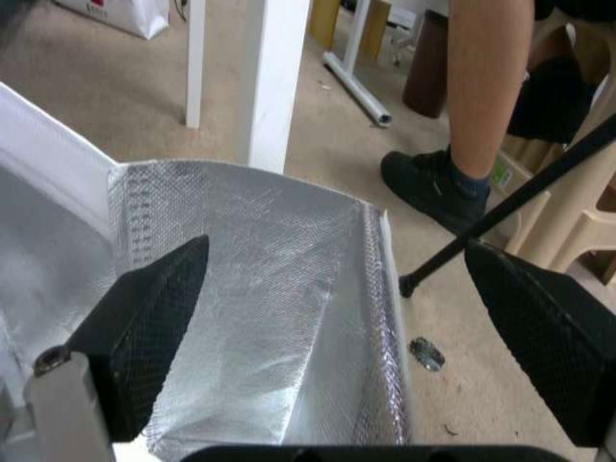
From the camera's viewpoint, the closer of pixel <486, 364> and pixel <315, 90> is pixel <486, 364>.
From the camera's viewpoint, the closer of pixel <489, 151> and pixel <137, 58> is pixel <489, 151>.
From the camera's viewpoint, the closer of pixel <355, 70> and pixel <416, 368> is pixel <416, 368>.
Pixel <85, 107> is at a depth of 67.4 centimeters.
